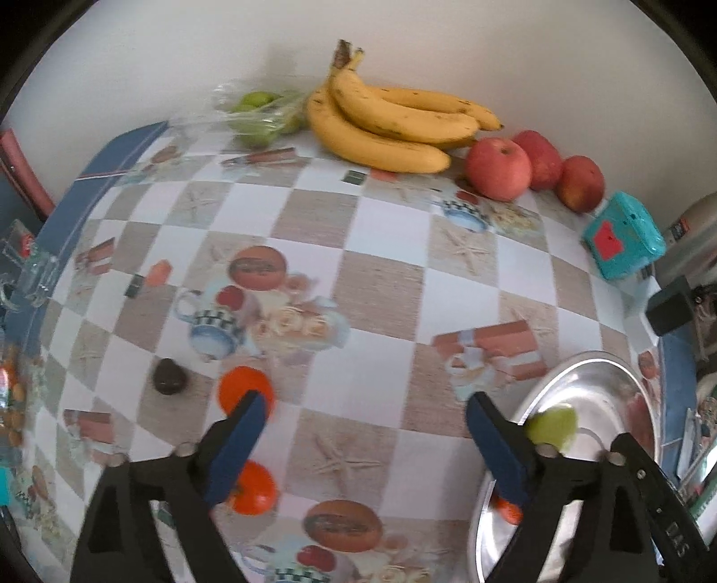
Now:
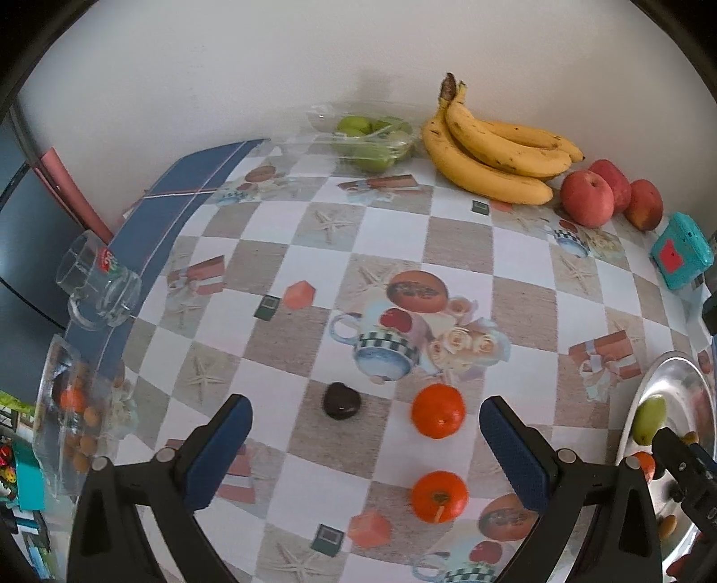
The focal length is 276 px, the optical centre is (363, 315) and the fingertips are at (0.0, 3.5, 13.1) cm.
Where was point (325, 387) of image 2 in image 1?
[159, 362]
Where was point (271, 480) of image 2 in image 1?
[126, 449]
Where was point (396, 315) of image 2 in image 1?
[231, 292]
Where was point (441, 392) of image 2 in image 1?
[244, 375]
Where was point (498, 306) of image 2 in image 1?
[342, 284]
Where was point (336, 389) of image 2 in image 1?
[164, 365]
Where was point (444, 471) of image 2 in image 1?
[249, 460]
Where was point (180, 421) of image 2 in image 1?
[72, 393]
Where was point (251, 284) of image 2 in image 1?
[128, 264]
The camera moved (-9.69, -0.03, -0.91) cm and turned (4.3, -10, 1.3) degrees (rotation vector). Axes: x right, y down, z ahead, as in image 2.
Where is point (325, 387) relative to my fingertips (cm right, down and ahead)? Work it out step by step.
In image 1: (159, 362)
Lens distortion: too large to triangulate
Depth by eye ~ 20.8 cm
Right of the camera ~ -3.0 cm
Down from the camera ~ 5.6 cm
From the fingertips = (right, down, depth) - fingertips = (-3.0, 5.6, 20.8) - (0.0, 3.5, 13.1) = (-3.0, 2.1, 7.7) cm
Between the fingers? no
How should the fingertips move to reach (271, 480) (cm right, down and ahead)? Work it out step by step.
In image 1: (126, 449)
Lens distortion: too large to triangulate
Depth by eye ~ 17.6 cm
Right of the camera ~ -7.1 cm
Down from the camera ~ 12.7 cm
From the fingertips = (right, down, depth) - fingertips = (-7.1, 12.7, 17.6) - (0.0, 3.5, 13.1) = (-7.1, 9.2, 4.5) cm
Between the fingers? no
